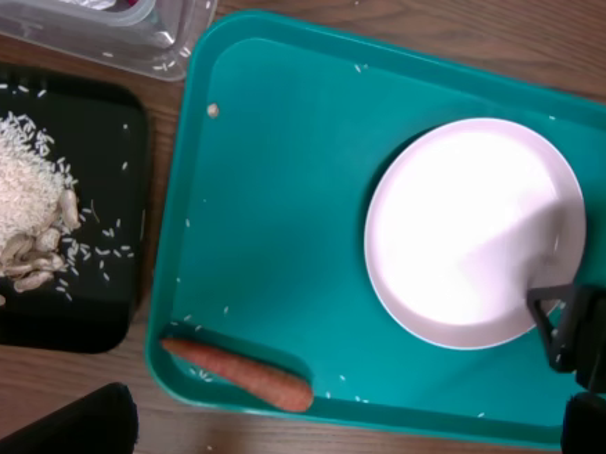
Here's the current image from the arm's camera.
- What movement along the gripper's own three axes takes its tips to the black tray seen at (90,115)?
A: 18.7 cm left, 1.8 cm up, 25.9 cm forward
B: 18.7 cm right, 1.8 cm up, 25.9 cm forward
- A: 18.7 cm left, 1.8 cm up, 25.9 cm forward
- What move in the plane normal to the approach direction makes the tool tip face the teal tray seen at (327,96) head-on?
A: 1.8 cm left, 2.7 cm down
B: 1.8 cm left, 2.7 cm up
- B: 1.8 cm left, 2.7 cm up
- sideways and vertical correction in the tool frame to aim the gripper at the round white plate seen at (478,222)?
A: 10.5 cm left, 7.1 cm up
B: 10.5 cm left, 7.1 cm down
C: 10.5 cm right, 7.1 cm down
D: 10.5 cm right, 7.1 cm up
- C: 10.5 cm right, 7.1 cm down
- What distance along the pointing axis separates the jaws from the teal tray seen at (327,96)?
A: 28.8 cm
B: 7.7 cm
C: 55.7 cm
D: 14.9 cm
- A: 28.8 cm
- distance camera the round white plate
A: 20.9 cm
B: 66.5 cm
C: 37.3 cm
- C: 37.3 cm
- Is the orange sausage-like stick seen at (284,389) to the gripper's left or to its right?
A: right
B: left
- B: left
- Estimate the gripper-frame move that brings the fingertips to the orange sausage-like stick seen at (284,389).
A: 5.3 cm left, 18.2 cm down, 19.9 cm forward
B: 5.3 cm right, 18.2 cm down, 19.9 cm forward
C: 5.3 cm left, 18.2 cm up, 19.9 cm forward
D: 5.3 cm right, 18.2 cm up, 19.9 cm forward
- A: 5.3 cm left, 18.2 cm down, 19.9 cm forward
